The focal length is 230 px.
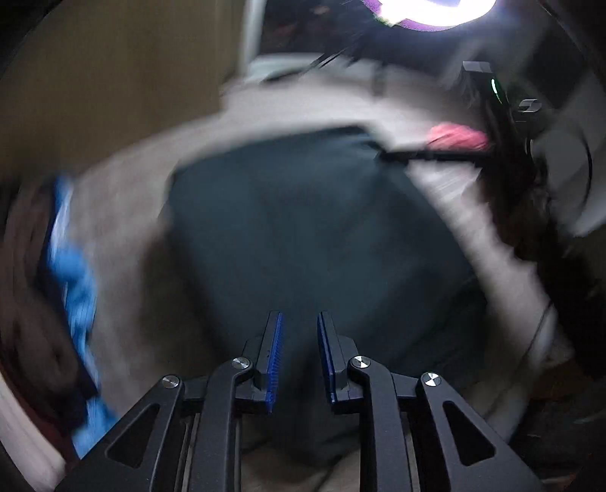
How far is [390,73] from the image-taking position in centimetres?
47.7

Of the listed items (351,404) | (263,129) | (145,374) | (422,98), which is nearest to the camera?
(351,404)

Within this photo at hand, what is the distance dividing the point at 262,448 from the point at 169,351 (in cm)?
10.3

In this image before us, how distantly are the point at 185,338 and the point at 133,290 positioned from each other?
0.204ft

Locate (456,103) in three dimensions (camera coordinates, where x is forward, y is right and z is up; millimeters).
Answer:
(563, 568, 556)

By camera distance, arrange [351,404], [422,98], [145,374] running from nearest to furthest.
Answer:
[351,404]
[145,374]
[422,98]

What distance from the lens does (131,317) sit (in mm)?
147

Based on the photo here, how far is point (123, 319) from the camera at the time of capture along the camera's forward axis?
0.144 m

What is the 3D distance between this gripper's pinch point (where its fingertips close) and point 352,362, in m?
0.059

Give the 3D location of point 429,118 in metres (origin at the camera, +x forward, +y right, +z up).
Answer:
(0.399, 0.292, 0.312)

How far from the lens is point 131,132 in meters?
0.179

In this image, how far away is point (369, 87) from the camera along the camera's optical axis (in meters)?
0.389

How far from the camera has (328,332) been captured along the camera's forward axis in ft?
0.311

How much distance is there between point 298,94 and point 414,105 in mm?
297

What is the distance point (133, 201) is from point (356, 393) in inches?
9.60

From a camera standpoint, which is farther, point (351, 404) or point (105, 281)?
point (105, 281)

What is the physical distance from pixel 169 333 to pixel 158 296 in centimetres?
3.2

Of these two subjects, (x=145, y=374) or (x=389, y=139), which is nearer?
(x=145, y=374)

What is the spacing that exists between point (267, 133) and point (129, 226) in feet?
0.627

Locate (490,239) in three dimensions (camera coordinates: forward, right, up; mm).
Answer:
(280, 303, 25)

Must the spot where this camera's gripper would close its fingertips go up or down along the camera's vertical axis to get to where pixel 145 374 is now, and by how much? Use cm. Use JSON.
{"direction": "down", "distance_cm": 5.7}

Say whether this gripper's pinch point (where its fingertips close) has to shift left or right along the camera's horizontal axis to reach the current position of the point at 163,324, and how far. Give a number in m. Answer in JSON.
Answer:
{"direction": "left", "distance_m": 0.107}

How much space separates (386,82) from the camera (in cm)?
43.5

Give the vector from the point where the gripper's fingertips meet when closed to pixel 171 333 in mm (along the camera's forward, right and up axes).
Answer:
(21, -100, -25)

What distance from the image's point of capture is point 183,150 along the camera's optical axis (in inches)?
8.74

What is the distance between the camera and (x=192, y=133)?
0.769 ft
